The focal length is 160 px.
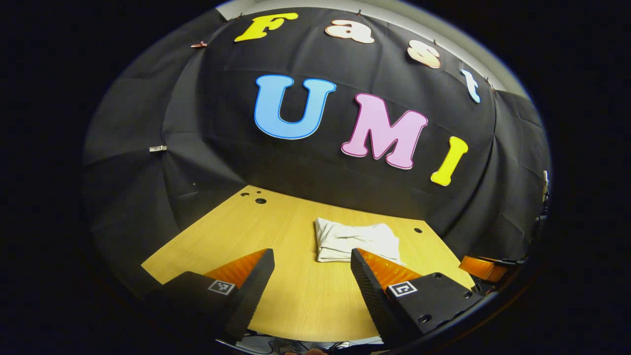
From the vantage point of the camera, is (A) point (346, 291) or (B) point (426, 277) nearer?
(B) point (426, 277)

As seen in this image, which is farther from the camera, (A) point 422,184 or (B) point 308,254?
(A) point 422,184

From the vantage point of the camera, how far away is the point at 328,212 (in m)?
0.738

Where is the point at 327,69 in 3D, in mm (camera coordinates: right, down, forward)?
(50, -514, 496)

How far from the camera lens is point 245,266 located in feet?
0.335

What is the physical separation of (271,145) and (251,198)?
0.304m

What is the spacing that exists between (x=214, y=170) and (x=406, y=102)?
1019 mm

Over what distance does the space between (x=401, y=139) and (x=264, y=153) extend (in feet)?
2.025

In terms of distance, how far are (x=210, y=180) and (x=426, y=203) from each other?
3.980 ft

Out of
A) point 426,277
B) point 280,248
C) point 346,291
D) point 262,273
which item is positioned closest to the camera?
point 426,277

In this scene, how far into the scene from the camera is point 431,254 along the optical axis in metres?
0.511

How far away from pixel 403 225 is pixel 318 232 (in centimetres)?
52.5

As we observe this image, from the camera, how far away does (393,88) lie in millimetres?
502

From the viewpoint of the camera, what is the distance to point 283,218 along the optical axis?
0.625 meters

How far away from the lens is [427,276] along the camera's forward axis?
66 mm

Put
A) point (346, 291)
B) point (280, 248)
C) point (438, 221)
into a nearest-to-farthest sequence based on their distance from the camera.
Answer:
point (346, 291) < point (280, 248) < point (438, 221)

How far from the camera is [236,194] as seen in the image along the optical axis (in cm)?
71.8

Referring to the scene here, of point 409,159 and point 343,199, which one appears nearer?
point 409,159

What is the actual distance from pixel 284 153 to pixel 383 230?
1.877ft

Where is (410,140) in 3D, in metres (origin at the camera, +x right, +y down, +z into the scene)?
(0.421, -0.196, 0.588)

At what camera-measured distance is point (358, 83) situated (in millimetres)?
515

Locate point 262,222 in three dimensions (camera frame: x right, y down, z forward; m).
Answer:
(-0.205, 0.188, 0.564)

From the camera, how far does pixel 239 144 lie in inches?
26.53
